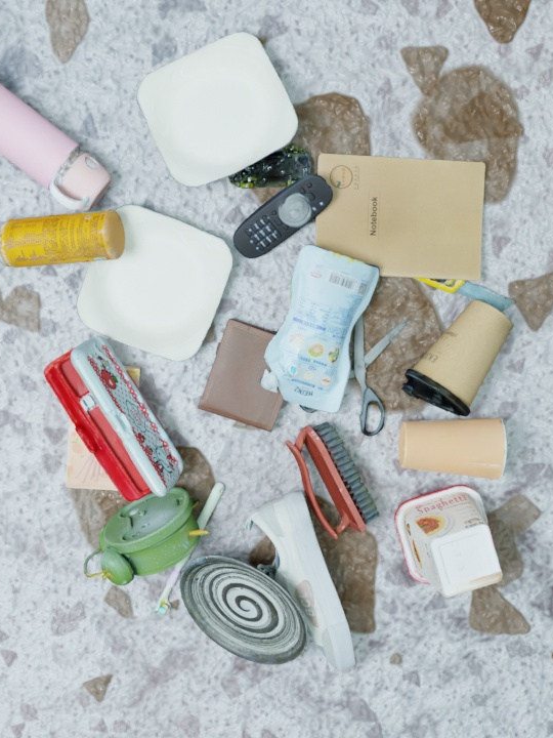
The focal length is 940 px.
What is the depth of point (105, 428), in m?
1.060
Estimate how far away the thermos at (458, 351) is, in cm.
115.5
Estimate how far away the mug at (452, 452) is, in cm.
117.6
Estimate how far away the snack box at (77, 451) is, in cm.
117.3
